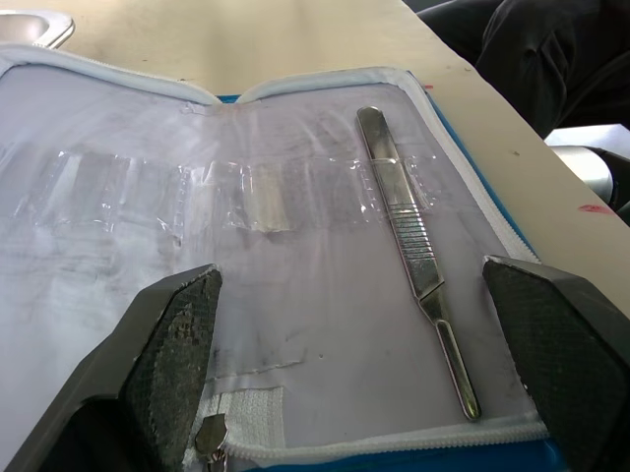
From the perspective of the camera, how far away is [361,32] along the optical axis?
10.25 inches

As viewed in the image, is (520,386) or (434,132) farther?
(434,132)

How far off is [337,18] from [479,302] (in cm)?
25.6

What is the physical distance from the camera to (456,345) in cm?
9.1

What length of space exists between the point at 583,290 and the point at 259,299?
71 millimetres

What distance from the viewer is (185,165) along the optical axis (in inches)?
5.42

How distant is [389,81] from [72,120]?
0.134 meters

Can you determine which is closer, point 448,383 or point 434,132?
point 448,383

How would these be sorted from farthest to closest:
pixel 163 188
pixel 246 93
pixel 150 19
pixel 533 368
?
pixel 150 19 → pixel 246 93 → pixel 163 188 → pixel 533 368

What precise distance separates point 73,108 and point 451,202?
14.4cm

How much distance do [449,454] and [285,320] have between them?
1.80 inches

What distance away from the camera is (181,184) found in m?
0.128

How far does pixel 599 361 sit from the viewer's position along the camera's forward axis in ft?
0.195

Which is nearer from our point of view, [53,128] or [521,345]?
[521,345]

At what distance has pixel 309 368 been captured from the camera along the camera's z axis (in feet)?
0.293

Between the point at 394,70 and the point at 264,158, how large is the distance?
87mm

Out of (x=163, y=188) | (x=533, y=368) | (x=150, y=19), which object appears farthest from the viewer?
(x=150, y=19)

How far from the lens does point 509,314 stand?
85 millimetres

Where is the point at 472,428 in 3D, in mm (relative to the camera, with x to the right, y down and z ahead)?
(32, 39, 78)

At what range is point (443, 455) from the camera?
7.5 cm

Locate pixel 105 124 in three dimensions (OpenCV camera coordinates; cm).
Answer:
(-8.0, -4.3, 14.7)

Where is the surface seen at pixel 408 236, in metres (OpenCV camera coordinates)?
(0.027, 0.000, 0.113)

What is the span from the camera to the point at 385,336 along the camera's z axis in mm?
92
